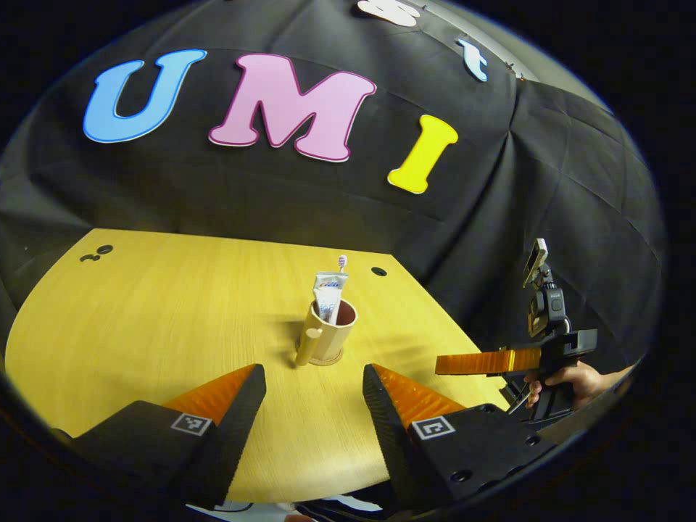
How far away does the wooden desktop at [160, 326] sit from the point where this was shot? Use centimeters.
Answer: 28.4
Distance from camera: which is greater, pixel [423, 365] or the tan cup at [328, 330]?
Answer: pixel [423, 365]
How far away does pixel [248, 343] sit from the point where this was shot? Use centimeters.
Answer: 33.8
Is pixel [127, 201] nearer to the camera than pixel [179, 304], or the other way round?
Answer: pixel [179, 304]
